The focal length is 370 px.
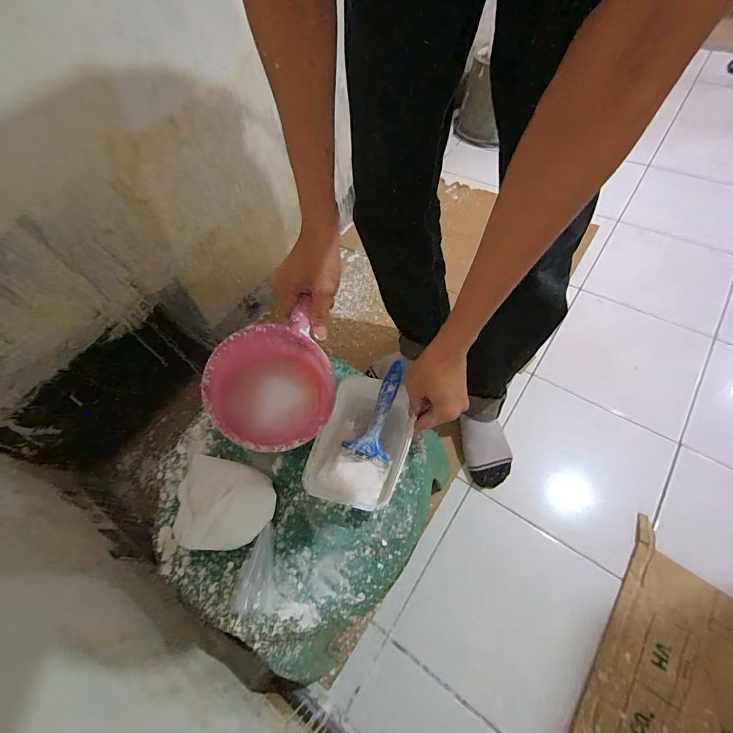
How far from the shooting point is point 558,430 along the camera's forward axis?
33.49 inches

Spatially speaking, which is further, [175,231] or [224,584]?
[175,231]

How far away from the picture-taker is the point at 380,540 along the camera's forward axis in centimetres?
47.4

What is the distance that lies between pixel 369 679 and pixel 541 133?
0.778m

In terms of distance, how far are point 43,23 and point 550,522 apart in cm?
107.3

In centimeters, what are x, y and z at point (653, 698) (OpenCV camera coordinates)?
(42.4, 49.0, 55.4)

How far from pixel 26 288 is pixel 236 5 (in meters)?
0.580

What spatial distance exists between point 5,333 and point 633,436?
115.0 cm

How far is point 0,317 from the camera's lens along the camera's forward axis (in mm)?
560

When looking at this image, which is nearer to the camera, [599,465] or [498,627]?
[498,627]

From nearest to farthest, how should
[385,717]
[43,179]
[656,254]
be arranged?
[43,179], [385,717], [656,254]

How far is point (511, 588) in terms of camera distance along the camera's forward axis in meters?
0.670

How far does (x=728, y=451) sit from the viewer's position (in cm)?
79.5

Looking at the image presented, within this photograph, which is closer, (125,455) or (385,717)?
(385,717)

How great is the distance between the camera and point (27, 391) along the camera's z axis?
2.071 ft

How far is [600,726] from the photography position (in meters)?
0.548

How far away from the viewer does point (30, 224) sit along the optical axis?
1.767ft

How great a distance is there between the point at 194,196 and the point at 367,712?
3.121ft

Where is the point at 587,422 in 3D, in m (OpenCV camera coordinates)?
(0.495, 0.125, 0.840)

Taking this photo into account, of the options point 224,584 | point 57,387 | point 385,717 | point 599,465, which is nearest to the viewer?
point 224,584

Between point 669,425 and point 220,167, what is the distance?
1.056m

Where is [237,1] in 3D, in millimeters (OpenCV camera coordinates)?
(-219, -619, 636)

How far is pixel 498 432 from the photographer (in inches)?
30.96
